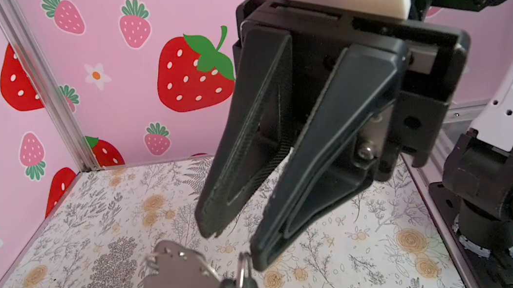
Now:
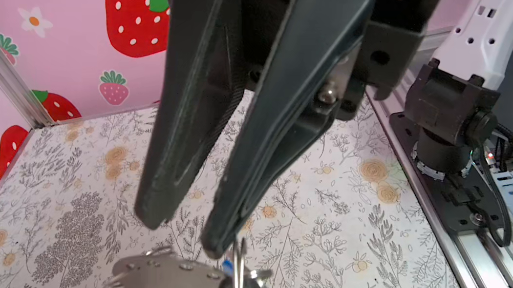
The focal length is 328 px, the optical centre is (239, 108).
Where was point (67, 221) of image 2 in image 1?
[102, 264]
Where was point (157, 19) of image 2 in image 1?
[203, 79]
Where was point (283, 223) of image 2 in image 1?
[314, 287]
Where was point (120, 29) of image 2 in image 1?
[169, 86]
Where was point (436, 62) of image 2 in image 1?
[474, 131]
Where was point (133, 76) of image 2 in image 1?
[176, 129]
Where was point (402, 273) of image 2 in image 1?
out of view
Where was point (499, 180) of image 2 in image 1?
out of view
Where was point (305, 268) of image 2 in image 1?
out of view
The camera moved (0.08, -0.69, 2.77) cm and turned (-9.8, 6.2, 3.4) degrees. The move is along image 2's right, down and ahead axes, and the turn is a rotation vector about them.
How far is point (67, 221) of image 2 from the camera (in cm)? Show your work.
Match in image 1: (102, 264)
Lens distortion: small, but non-square pixels can throw off triangulation
Depth by eye: about 53.6 cm
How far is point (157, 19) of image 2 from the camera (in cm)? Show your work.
Match in image 1: (203, 79)
Lens distortion: small, but non-square pixels can throw off triangulation
Depth by eye: about 65.2 cm
